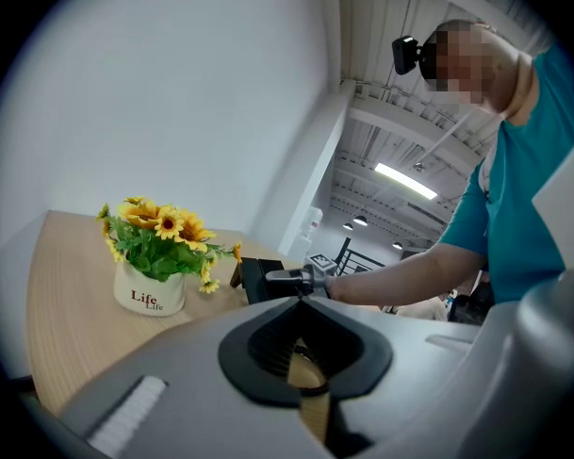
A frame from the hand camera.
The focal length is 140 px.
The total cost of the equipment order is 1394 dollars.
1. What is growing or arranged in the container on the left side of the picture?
Yellow flowers with green leaves
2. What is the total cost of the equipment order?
The total cost of the equipment order is 1394 dollars.
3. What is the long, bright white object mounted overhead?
It is a ceiling light.
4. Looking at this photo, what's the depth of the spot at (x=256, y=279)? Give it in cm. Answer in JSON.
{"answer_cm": 30.2}
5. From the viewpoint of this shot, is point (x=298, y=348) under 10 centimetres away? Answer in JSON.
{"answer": false}
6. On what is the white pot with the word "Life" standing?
The white pot is standing on a light wooden surface.
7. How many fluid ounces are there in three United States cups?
There are 24 United States fluid ounces in three United States cups.
